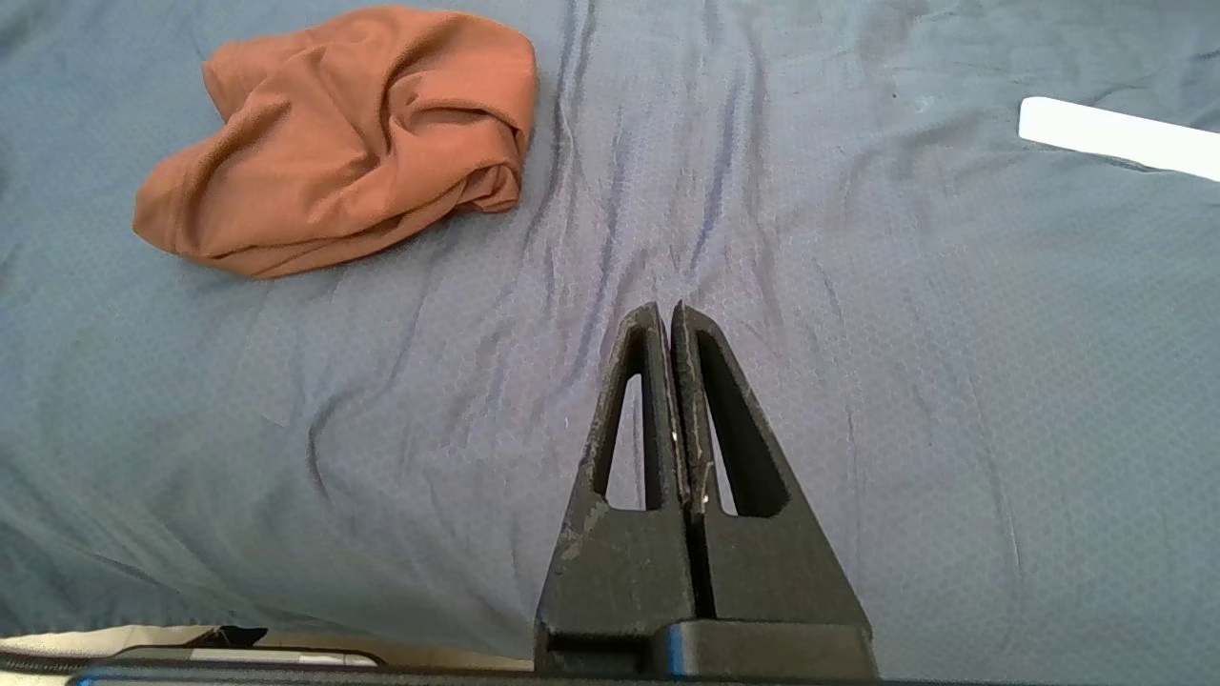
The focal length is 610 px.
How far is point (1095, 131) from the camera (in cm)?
47.3
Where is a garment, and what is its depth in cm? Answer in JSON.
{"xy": [349, 133], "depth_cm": 43.3}
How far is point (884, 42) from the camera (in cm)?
56.4
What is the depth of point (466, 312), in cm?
38.0
